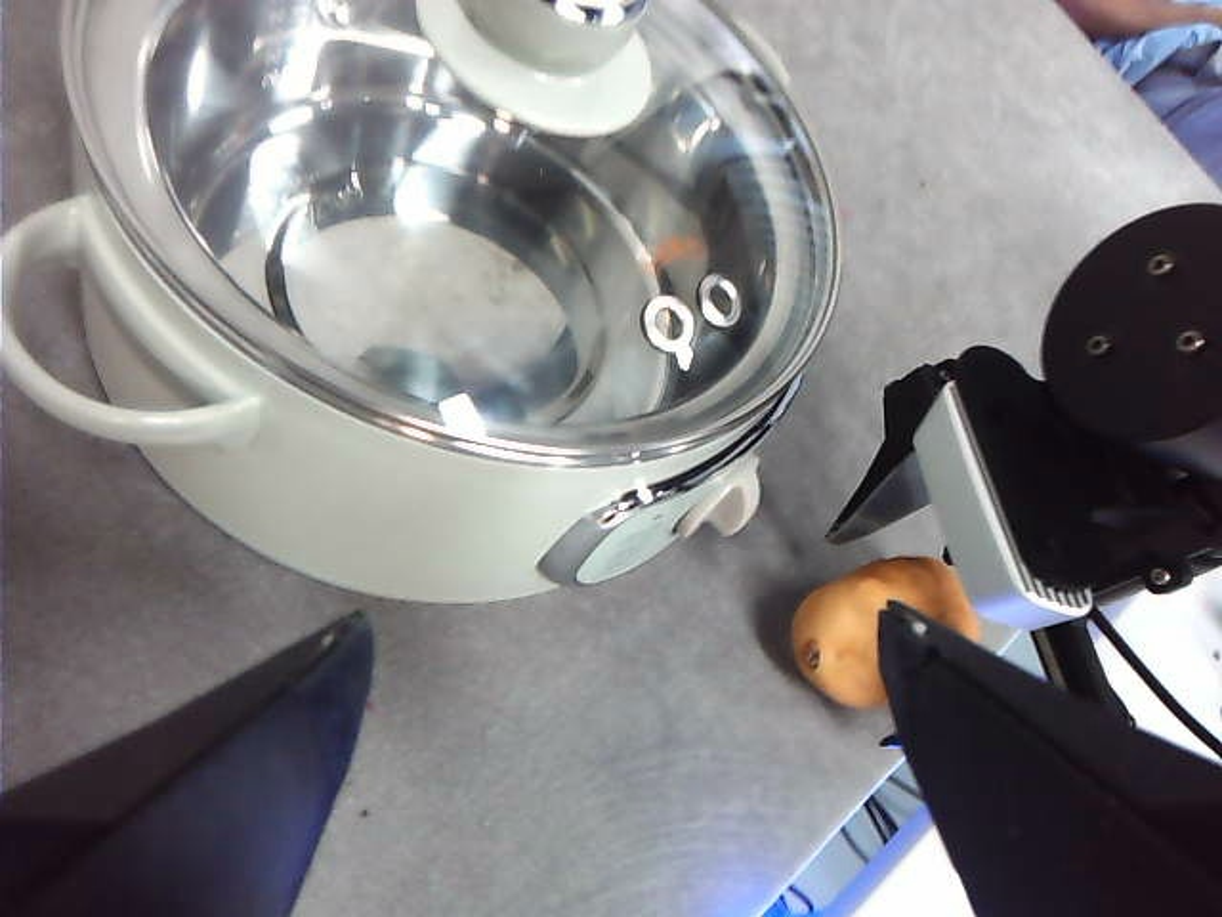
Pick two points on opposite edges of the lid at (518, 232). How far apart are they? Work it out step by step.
Actual size ≈ 22.7 cm
Edges: (126, 232), (833, 232)
Size in the image = 833 - 126 = 707 px
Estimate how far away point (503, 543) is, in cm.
26.8
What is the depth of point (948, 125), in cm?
66.2
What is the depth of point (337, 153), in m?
0.35
